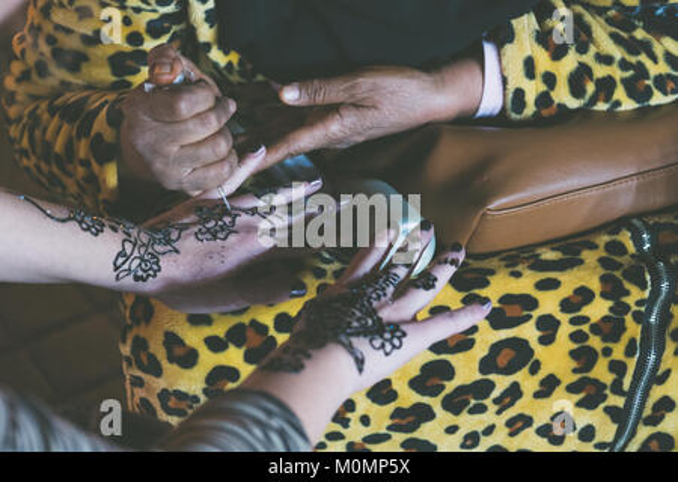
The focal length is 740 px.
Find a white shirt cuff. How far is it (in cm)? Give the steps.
Location: (491, 83)
Edge pixels: (490, 116), (491, 42)
Apparent size = sqrt((491 - 490)**2 + (116 - 42)**2) = 74 px
True size ~ 7.0 cm
Depth = focal length * true size / apparent size = 740 * 7.0 / 74 = 70.0 cm
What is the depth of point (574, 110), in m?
0.695
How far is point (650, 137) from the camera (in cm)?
64.5
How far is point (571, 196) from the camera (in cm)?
62.5
